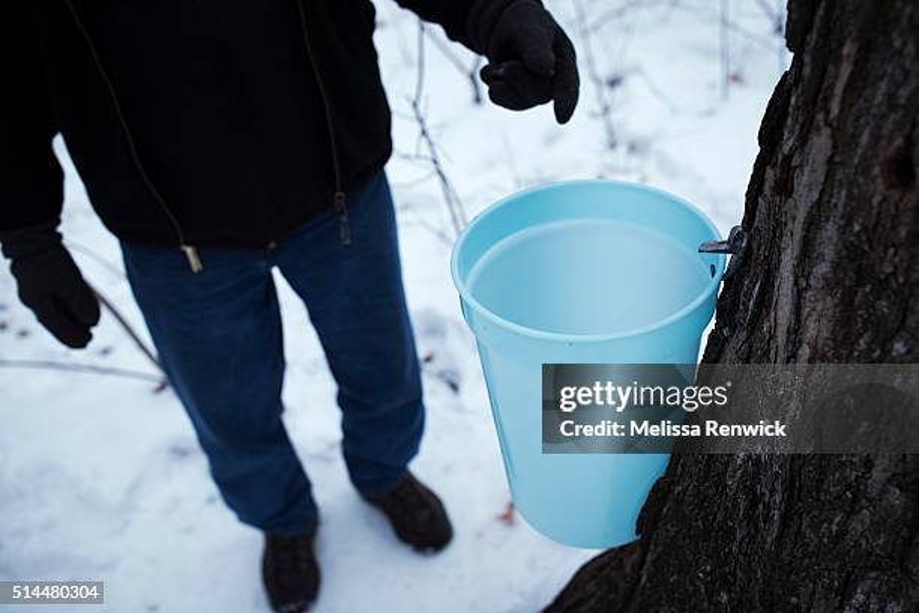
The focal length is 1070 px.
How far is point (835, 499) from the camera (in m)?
1.156
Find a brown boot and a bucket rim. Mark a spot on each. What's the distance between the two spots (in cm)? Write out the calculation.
Brown boot: at (416, 516), depth: about 189.1 cm
Bucket rim: at (583, 335), depth: about 117.0 cm
Difference across the image: about 40.0 cm
Depth difference = 189.1 - 117.0 = 72.1 cm
Straight-line distance = sqrt(difference across the image^2 + depth difference^2) = sqrt(40.0^2 + 72.1^2) = 82.5 cm
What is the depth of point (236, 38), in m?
1.399
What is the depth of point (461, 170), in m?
2.711
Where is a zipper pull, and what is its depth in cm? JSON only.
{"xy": [343, 218], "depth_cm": 154.8}
